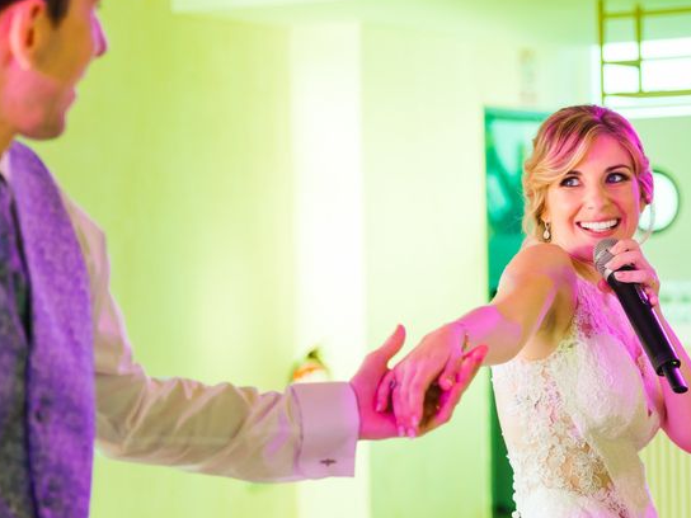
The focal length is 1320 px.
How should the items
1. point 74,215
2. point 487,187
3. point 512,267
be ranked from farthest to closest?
point 487,187 → point 512,267 → point 74,215

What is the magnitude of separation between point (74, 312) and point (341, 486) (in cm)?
503

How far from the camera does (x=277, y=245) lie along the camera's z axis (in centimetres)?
642

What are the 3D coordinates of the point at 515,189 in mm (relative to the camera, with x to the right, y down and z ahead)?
(981, -400, 7613)

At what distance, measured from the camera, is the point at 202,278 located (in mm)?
5958

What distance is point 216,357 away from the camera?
6.01 m

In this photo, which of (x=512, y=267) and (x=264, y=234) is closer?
(x=512, y=267)

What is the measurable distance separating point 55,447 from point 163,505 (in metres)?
4.45

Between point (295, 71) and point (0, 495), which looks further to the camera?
point (295, 71)

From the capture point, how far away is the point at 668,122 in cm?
765

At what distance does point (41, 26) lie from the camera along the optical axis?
1.35m

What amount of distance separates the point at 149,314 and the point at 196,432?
3934mm

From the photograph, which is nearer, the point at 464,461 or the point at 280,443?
the point at 280,443

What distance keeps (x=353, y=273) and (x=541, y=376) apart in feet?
12.8

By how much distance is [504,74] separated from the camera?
292 inches

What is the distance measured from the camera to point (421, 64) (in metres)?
6.67

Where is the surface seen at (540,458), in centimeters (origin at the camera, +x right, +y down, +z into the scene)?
(37, 38, 249)

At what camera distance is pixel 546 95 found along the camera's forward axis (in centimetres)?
790

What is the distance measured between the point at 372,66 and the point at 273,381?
62.9 inches

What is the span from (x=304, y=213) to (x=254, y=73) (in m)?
0.74

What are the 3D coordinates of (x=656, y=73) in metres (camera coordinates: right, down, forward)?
(1.37, -0.82, 5.79)

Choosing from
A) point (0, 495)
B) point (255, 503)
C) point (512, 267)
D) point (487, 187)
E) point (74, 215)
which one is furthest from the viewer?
point (487, 187)

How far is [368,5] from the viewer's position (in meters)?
5.80
